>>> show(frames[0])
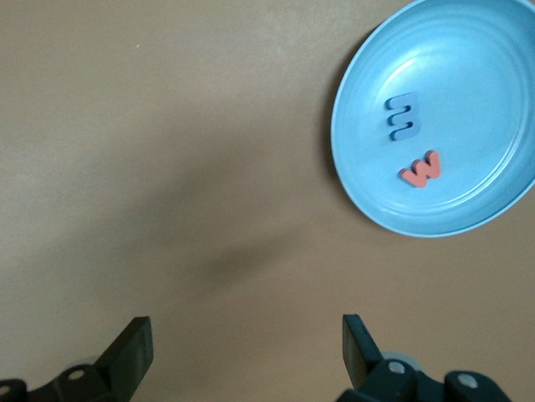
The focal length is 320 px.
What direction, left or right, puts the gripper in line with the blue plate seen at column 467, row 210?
right

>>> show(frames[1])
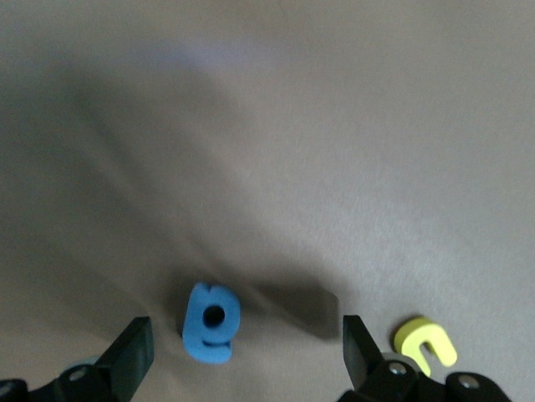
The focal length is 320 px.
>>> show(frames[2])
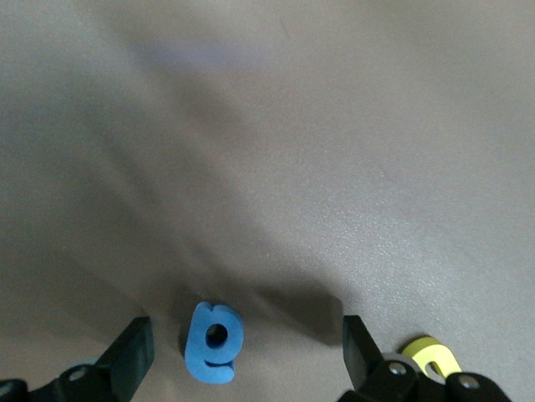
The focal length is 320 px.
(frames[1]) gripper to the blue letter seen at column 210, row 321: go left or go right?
left

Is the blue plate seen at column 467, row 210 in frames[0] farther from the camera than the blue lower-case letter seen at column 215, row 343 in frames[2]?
Yep

